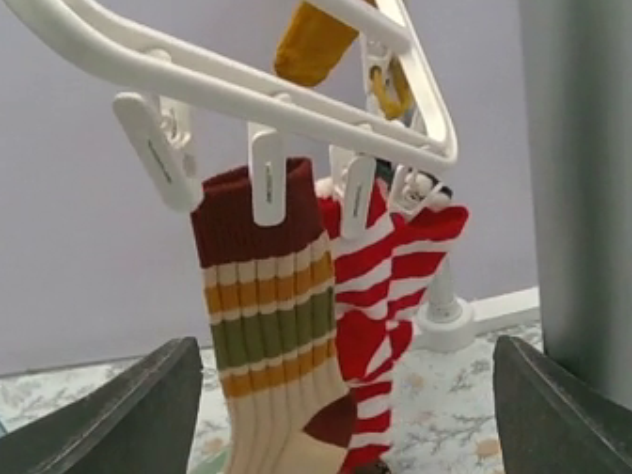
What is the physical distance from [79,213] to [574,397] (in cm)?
70.9

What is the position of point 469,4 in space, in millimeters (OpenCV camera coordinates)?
(132, -199, 633)

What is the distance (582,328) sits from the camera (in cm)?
12.1

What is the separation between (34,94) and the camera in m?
0.692

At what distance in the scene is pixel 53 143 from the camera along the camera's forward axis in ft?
2.353

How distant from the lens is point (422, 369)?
715mm

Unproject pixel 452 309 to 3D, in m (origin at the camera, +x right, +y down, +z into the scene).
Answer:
(0.137, 0.072, 0.731)

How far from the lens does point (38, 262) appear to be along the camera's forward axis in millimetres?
789

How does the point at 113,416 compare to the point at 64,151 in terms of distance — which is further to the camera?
the point at 64,151

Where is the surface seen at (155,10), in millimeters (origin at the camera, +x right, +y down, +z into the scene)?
(-138, -195, 648)

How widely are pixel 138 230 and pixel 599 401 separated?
69.8 cm

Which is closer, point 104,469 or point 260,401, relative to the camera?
point 104,469

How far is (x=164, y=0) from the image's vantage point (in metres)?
0.644

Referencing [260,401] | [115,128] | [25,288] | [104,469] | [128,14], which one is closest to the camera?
[104,469]

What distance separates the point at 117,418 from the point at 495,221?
0.679 meters

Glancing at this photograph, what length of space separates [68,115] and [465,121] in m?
0.370

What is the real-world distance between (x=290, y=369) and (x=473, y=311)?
37.2cm

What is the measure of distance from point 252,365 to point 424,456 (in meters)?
0.281

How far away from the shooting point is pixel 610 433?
0.091 metres

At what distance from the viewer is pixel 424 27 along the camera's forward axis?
642 millimetres

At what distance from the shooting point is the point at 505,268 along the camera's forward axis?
77.4cm

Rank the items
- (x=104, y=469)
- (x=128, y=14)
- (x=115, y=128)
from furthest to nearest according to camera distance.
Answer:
(x=115, y=128) → (x=128, y=14) → (x=104, y=469)

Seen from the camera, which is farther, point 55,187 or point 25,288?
point 25,288
